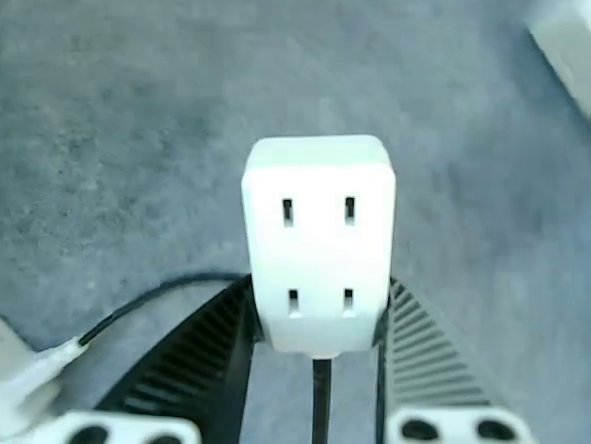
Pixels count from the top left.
Estimate the distance from the camera to the plug at [10, 379]. Answer in centimetres. Use a full sentence. The camera sees the plug at [10, 379] at a depth of 19cm.
Does the spot at pixel [143, 429] sit beyond the 20cm mark from the camera? (yes/no) No.
the spot at pixel [588, 210] further than 7.5cm from cam
(yes/no) Yes.
Quick check: how far is the spot at pixel [127, 225] from the plug at [10, 379], in centimetres? Use a full sentence. The real-world distance between the spot at pixel [127, 225] and the plug at [10, 379] is approximately 9cm.
Tell me how far into the scene the spot at pixel [489, 294] sits, measured from the camera. Answer in centimetres. Use a full sentence. The camera sees the spot at pixel [489, 294] at a depth of 18cm.
Estimate the true distance between the spot at pixel [17, 38] and the spot at pixel [489, 294]. Answer in centimetres. Use a full sentence. distance from the spot at pixel [17, 38] to the spot at pixel [489, 294] is roughly 19cm
